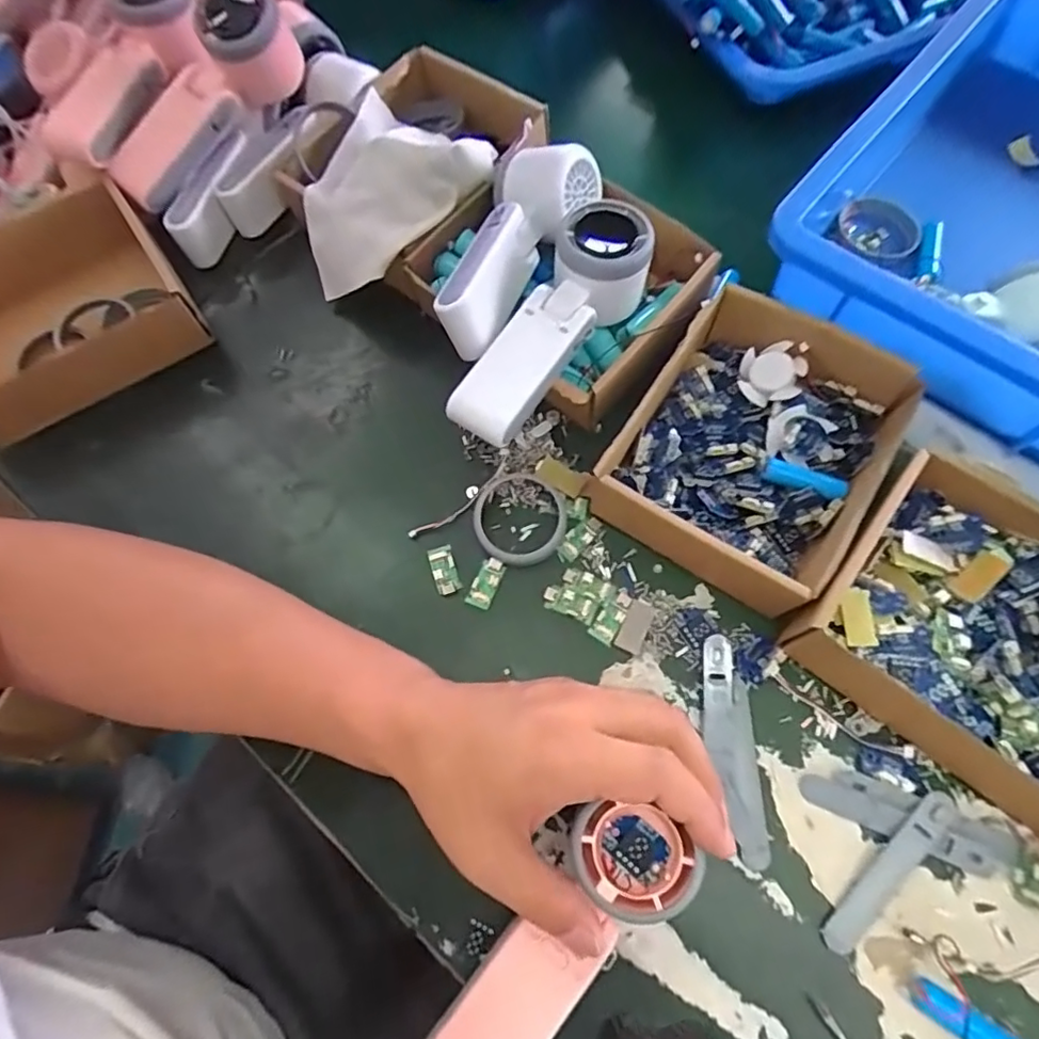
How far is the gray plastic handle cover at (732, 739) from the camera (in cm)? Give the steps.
Endpoints: (713, 634), (748, 869)
Actual span ≈ 13.1 cm
Apparent span = √((748 − 713)² + (869 − 634)²) = 238 px
Focal length ≈ 600 px
Distance = focal length × actual span / apparent span = 600 × 13.1 / 238 = 33.0 cm
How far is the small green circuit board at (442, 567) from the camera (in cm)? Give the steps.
Endpoints: (437, 547), (451, 595)
Actual span ≈ 3.1 cm
Apparent span = √((451 − 437)² + (595 − 547)²) = 50 px
Distance = focal length × actual span / apparent span = 600 × 3.1 / 50 = 37.2 cm
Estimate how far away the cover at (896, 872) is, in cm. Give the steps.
Endpoints: (948, 797), (827, 947)
Actual span ≈ 9.7 cm
Apparent span = √((948 − 827)² + (947 − 797)²) = 193 px
Distance = focal length × actual span / apparent span = 600 × 9.7 / 193 = 30.2 cm
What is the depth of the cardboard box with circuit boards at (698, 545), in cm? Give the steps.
Endpoints: (832, 324), (691, 574)
Actual span ≈ 17.8 cm
Apparent span = √((832 − 691)² + (574 − 324)²) = 287 px
Distance = focal length × actual span / apparent span = 600 × 17.8 / 287 = 37.2 cm
